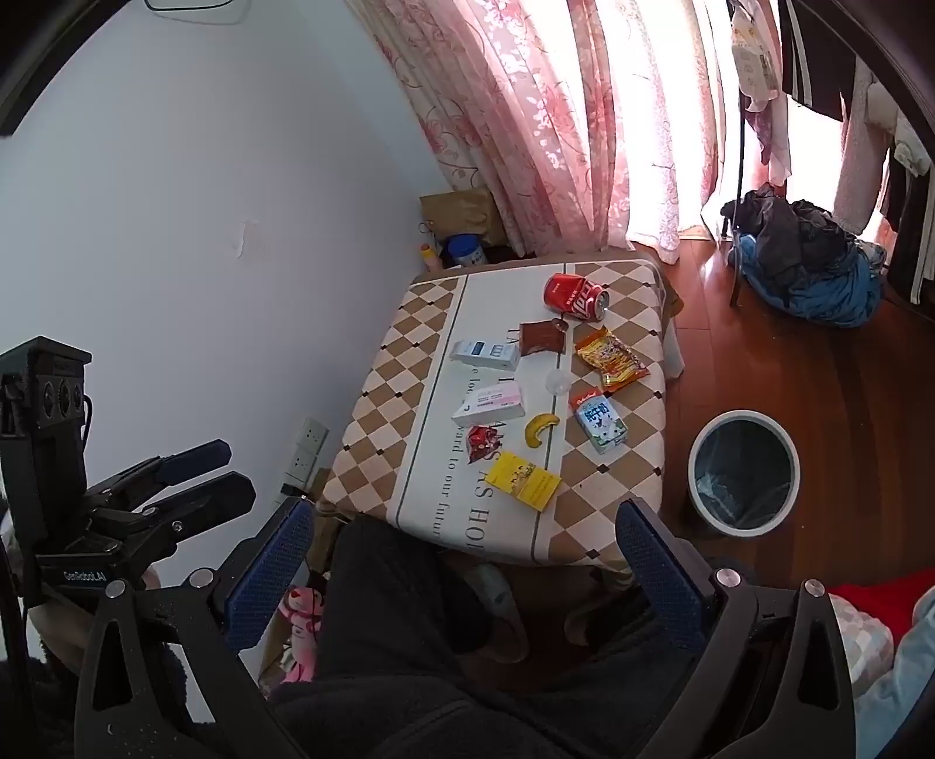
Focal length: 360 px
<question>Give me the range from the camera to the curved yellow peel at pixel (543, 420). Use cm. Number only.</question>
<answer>52.9</answer>
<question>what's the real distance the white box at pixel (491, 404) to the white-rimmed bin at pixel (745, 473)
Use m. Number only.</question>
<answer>0.631</answer>
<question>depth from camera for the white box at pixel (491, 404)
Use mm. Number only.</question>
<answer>575</answer>
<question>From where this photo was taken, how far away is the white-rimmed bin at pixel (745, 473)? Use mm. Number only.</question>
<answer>638</answer>
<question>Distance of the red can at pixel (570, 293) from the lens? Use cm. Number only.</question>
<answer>58.7</answer>
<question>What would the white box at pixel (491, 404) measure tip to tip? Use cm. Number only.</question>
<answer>11.2</answer>
